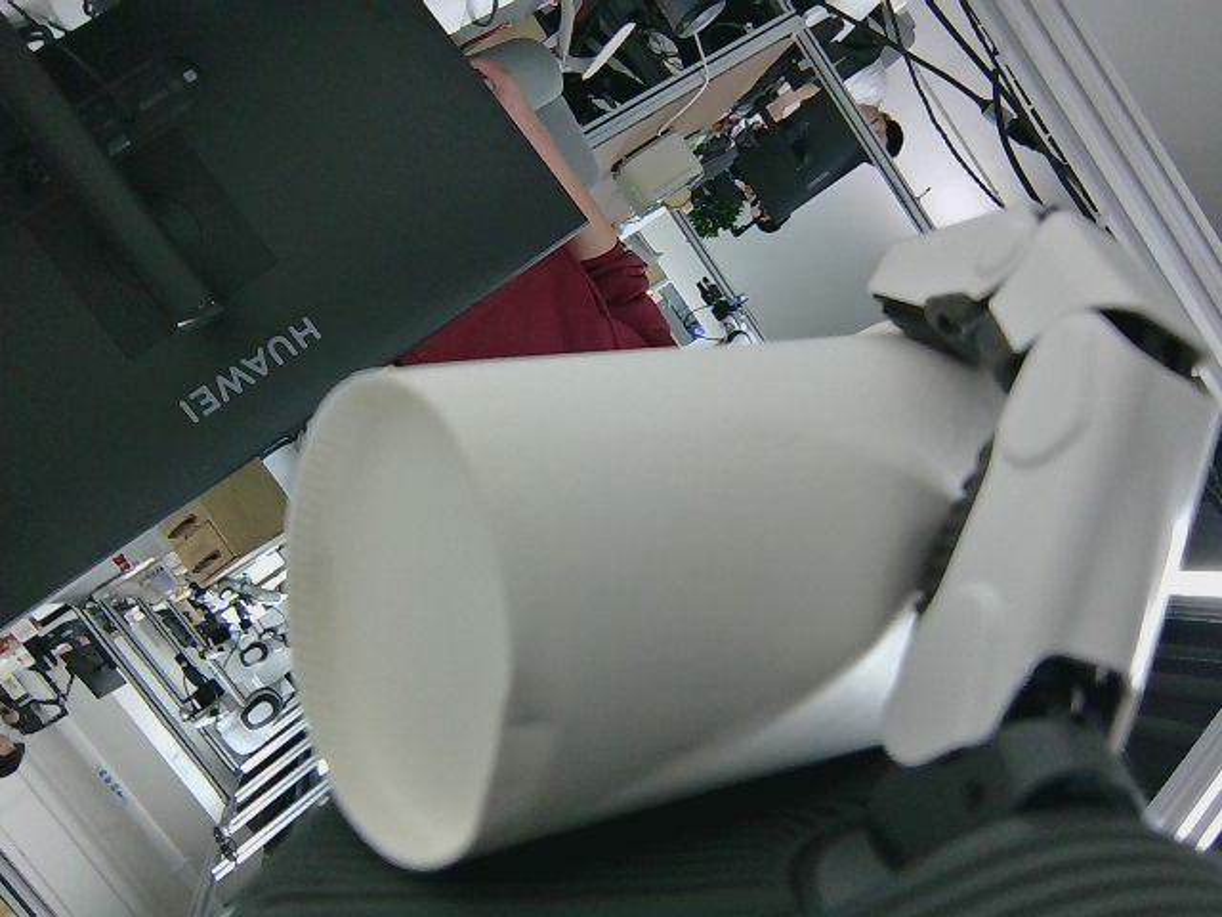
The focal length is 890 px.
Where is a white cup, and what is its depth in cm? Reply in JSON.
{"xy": [596, 587], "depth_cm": 8.9}
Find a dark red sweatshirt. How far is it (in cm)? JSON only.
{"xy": [566, 306], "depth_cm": 132.7}
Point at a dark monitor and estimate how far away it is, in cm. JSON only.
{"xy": [333, 170], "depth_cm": 63.8}
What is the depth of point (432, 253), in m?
0.649
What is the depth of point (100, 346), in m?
0.600
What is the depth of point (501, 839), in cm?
9.3
